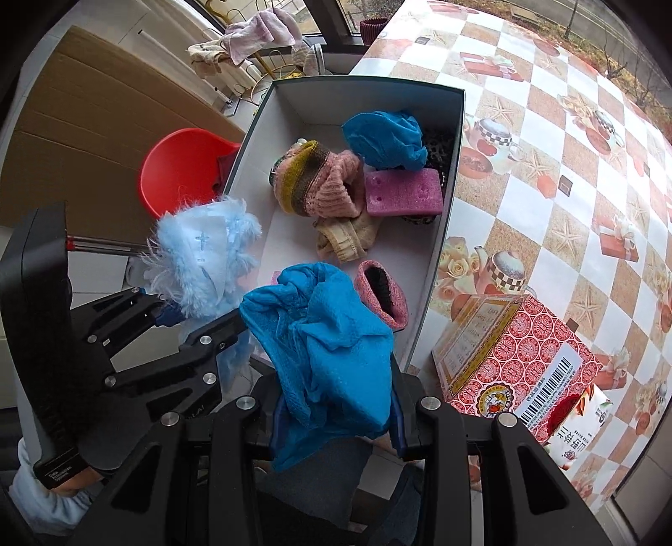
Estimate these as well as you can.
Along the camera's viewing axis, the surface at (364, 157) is 21.0 cm out.
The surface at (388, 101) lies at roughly 21.5 cm from the camera.
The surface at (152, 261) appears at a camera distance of 14.2 cm.
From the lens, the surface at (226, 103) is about 103.4 cm away.
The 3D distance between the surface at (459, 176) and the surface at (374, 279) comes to 16.2 cm.
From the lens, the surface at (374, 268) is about 23.5 cm away.
